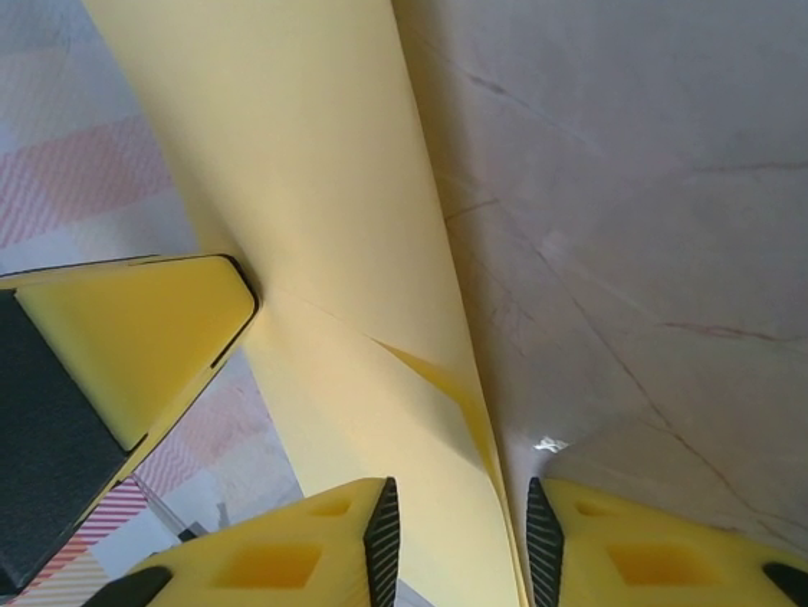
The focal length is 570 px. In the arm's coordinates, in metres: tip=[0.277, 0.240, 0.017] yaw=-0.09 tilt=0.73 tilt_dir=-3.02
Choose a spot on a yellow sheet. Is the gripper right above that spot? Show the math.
Yellow sheet: pixel (260, 56)
Spot straight below the gripper: (490, 477)
Gap right in the image ≈ -0.046 m
Gap up in the image ≈ 0.063 m
Image right, in the arm's axes = (cos(yaw), sin(yaw)) = (cos(-0.09), sin(-0.09)) = (0.996, -0.090)
Image up, in the arm's axes = (-sin(yaw), cos(yaw)) = (0.090, 0.996)
Move = gap right × image right + gap up × image up = -0.046 × (0.996, -0.090) + 0.063 × (0.090, 0.996) = (-0.040, 0.067) m
Goal = tip + move = (0.277, 0.240) + (-0.040, 0.067) = (0.237, 0.307) m
Length of the move = √((-0.040)² + 0.067²) = 0.078 m
Lined up (within 0.02 m)? 0.078 ≥ 0.02, so no
